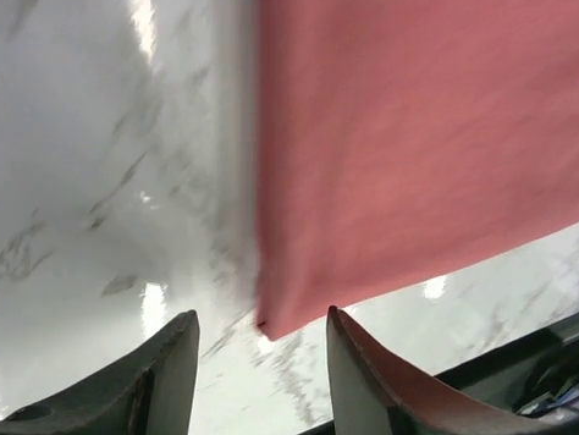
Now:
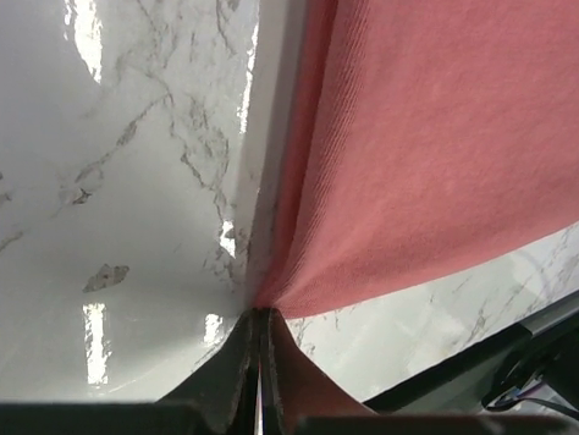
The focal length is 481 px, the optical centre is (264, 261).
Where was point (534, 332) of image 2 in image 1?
[565, 340]
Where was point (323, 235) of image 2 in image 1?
[303, 247]
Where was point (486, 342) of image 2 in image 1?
[510, 348]
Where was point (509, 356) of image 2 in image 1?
[539, 362]
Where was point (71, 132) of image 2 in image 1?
[84, 178]
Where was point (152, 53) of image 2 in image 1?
[140, 118]
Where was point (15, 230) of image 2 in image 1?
[48, 249]
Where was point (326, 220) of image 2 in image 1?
[304, 235]
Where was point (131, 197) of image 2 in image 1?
[134, 222]
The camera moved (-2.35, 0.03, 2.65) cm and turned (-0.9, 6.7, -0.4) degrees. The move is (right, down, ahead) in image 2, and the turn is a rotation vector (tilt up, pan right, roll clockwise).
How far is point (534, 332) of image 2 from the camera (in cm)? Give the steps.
Match in image 1: (565, 340)
Lens distortion: small
Without the rotation = (565, 340) rotated by (0.9, -6.7, 0.4) degrees = (491, 329)
Shift in x = 491 - 534 = -43 px
Pixels from centre = 491 - 264 = 227 px
Depth = (focal length * move right - pixels from centre * move ahead) / shift = (481 * (-2.35) - 227 * 2.65) / (-43) = (-1130.35 - 601.55) / (-43) = -1731.9 / (-43) = 40.3 cm
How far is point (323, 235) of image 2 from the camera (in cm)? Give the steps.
Match in image 1: (303, 247)
Lens distortion: small
Without the rotation = (303, 247) rotated by (0.9, -6.7, 0.4) degrees = (247, 240)
Shift in x = 247 - 323 = -76 px
Pixels from centre = 247 - 264 = -17 px
Depth = (focal length * move right - pixels from centre * move ahead) / shift = (481 * (-2.35) - (-17) * 2.65) / (-76) = (-1130.35 - (-45.05)) / (-76) = -1085.3 / (-76) = 14.3 cm
